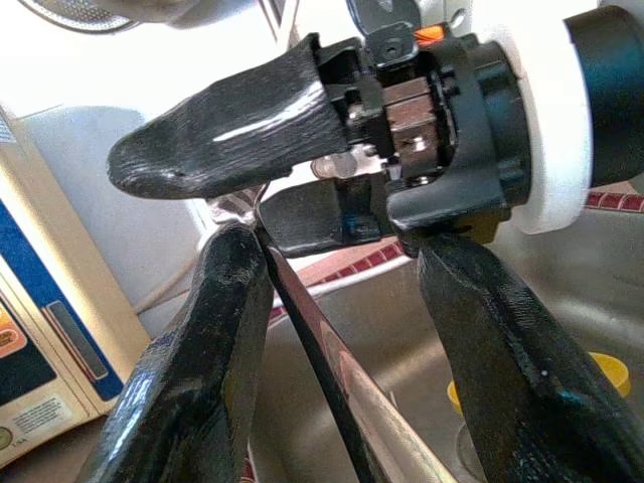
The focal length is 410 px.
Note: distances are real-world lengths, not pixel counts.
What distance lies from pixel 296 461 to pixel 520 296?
1.270 feet

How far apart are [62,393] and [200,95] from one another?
0.994 feet

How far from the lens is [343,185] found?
0.520 feet

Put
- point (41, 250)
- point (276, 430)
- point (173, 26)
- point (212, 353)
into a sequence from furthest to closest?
1. point (173, 26)
2. point (276, 430)
3. point (41, 250)
4. point (212, 353)

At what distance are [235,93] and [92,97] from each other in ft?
1.400

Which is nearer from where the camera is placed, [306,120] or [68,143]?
[306,120]

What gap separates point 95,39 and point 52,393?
0.356 meters

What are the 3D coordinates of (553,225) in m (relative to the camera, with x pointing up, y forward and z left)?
(0.004, 0.101, -0.057)

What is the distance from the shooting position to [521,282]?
76 mm

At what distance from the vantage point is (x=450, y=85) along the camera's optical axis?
9.3 centimetres

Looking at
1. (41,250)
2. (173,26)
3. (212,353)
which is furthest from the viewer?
(173,26)

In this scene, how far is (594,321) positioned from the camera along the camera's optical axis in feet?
1.473

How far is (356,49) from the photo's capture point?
0.308 ft

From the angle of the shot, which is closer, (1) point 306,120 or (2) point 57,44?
(1) point 306,120

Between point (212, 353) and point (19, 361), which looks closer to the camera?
point (212, 353)

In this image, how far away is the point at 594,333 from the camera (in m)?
0.444

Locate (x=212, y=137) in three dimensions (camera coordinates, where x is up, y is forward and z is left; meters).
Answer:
(0.024, 0.094, 0.026)

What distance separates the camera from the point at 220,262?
0.087 meters

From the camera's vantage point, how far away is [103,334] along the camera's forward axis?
31.0 centimetres

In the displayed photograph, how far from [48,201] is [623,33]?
1.187 feet

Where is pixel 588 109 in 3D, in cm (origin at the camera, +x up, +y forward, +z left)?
(2.7, 8.4, -5.4)

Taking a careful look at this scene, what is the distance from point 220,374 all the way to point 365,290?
0.401m

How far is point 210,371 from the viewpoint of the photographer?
6.0 centimetres
